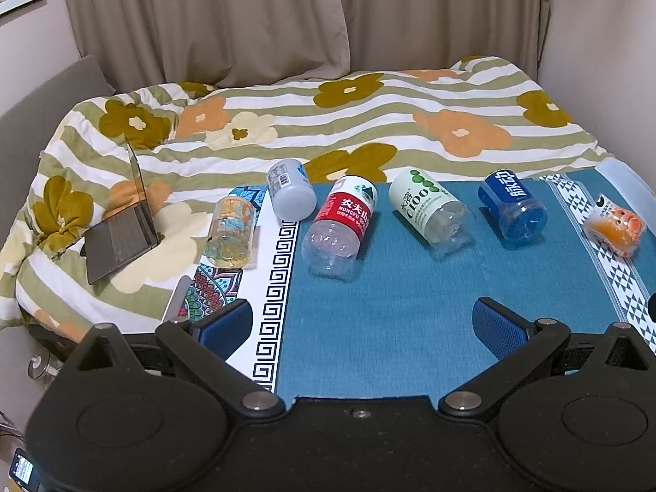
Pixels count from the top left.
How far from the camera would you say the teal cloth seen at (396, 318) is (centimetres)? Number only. 31.9
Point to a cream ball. Not in view.
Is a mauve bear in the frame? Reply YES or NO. NO.
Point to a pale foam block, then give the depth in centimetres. Pale foam block not found.
